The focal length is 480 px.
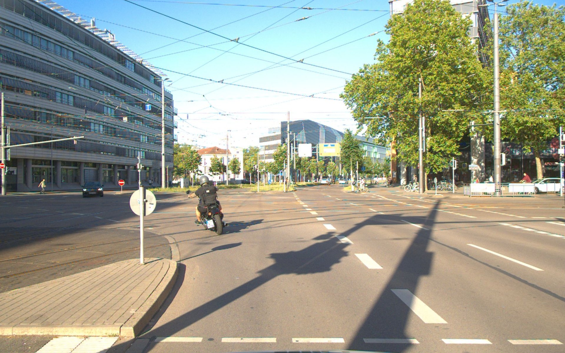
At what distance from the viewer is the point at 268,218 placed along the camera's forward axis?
1827cm

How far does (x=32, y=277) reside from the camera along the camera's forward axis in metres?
7.39

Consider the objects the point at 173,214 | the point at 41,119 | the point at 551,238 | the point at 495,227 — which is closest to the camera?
the point at 551,238

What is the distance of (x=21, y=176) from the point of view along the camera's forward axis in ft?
209

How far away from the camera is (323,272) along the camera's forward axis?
7831 millimetres

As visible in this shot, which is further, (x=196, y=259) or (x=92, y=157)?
(x=92, y=157)

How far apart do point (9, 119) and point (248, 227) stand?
2255 inches

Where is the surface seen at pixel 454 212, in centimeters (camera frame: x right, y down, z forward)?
(702, 157, 1993)

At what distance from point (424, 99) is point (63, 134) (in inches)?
2042

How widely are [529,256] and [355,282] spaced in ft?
15.1

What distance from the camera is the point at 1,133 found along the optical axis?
2323 inches

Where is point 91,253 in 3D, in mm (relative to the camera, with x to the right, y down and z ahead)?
(-4074, 1585, 9910)

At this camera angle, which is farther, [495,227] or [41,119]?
[41,119]

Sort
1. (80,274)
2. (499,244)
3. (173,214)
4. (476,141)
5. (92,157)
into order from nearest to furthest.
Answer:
1. (80,274)
2. (499,244)
3. (173,214)
4. (476,141)
5. (92,157)

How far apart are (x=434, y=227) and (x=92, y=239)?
984 centimetres

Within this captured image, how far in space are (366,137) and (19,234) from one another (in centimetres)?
4590

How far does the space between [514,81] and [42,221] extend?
48486 millimetres

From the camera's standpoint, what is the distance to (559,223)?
1595 cm

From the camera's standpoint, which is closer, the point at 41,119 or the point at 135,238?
the point at 135,238

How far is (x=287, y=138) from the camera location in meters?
61.5

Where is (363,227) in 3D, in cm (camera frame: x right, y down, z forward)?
(237, 158, 1468)

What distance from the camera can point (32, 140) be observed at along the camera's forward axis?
209ft

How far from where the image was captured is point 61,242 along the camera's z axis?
38.4 ft
